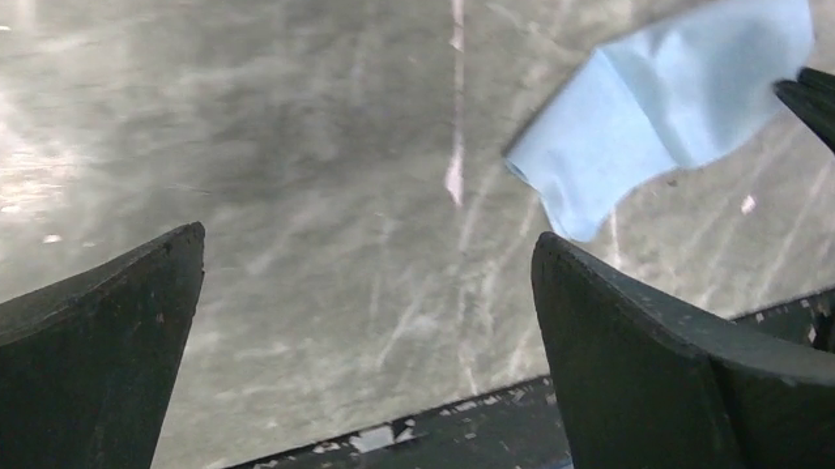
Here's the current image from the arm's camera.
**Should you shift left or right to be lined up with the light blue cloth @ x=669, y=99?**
Right.

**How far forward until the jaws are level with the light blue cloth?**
0.088m.

